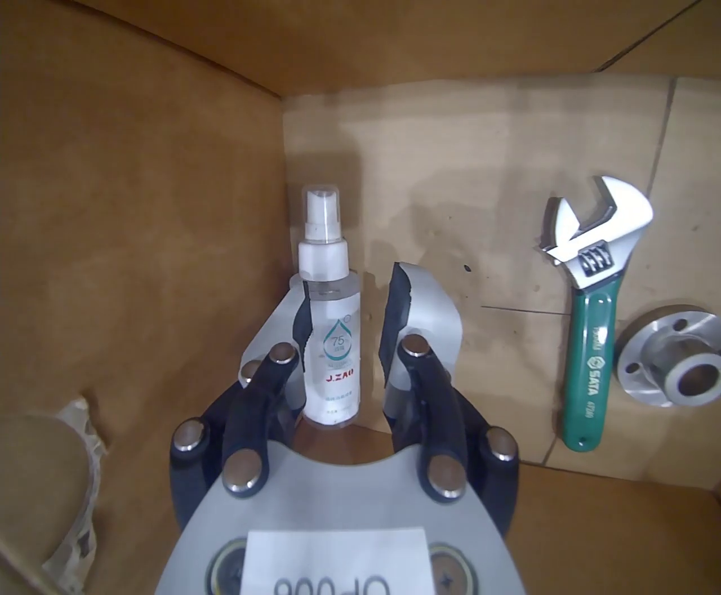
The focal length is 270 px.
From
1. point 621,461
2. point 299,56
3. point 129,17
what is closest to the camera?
point 129,17

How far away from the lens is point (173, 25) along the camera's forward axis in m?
0.07

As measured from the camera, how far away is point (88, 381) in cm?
6.9

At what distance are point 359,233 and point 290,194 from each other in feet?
0.15

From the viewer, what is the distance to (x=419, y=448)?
0.206 feet

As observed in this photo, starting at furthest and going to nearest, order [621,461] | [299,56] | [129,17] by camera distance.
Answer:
1. [621,461]
2. [299,56]
3. [129,17]

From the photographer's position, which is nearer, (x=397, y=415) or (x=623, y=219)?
(x=397, y=415)

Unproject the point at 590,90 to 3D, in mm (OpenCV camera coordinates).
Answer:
(103, -84, 104)

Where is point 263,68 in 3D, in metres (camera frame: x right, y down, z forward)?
(-0.034, -0.087, 0.104)

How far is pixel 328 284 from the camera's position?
0.446ft

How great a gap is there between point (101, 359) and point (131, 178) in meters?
0.05

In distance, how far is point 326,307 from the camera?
133 mm

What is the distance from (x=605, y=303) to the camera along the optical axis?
12.0cm

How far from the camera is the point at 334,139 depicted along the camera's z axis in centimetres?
14.4

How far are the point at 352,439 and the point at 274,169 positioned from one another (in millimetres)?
189

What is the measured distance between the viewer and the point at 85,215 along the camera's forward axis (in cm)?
6.4

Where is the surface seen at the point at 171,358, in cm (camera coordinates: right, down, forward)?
(-6.3, 2.5, 9.5)

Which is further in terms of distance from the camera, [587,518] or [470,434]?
[587,518]

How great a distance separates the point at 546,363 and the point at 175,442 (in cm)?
17.4

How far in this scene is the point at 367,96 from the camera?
0.428 ft

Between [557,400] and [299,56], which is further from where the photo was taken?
[557,400]

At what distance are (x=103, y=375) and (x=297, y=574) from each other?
71mm

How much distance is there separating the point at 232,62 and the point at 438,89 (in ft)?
0.29
